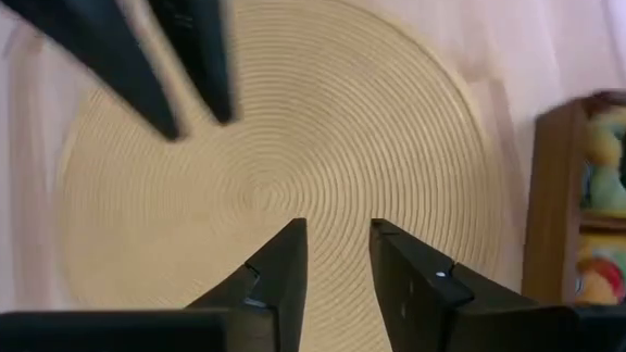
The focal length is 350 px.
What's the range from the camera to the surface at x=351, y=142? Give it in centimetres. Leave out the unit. 28.9
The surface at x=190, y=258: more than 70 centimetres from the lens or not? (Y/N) N
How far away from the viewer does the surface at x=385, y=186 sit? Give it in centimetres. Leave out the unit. 28.4
